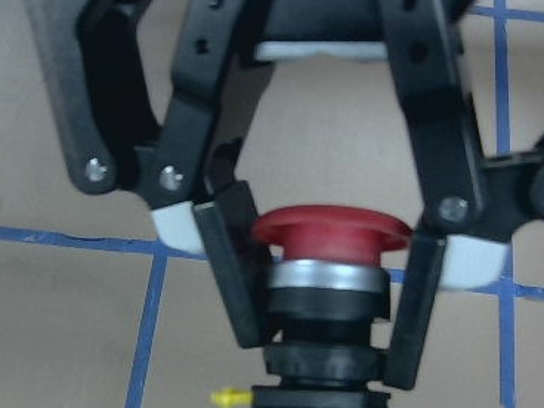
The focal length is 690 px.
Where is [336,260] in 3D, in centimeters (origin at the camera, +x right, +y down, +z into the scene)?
(1.5, 1.3, 15.5)

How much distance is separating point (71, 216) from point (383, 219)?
37.1 centimetres

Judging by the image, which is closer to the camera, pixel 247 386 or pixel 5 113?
pixel 247 386

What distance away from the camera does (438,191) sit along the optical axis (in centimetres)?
14.1

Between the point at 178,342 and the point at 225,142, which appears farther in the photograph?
the point at 178,342

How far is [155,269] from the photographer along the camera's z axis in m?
0.470

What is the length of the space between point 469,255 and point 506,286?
34.9cm

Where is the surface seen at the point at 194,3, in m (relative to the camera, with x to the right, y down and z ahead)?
(-0.016, -0.041, 0.142)

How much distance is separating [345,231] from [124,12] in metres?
0.072

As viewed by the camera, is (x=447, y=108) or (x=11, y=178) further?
(x=11, y=178)

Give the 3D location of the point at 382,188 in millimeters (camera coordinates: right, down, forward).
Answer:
(80, -11, 500)

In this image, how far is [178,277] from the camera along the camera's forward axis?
0.468 metres

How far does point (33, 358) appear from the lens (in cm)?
44.2

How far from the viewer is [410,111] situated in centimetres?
13.6

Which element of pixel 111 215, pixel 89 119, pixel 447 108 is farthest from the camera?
pixel 111 215

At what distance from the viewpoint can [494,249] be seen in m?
0.142

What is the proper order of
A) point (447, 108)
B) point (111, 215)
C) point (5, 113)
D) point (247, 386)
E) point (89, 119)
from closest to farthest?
point (447, 108), point (89, 119), point (247, 386), point (111, 215), point (5, 113)

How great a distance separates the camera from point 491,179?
0.458 ft

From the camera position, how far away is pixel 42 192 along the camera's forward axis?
0.494 metres

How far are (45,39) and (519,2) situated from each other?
0.509 metres

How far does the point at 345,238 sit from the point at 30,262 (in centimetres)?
36.6

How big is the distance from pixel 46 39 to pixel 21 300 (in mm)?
343

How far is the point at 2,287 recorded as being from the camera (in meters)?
0.462
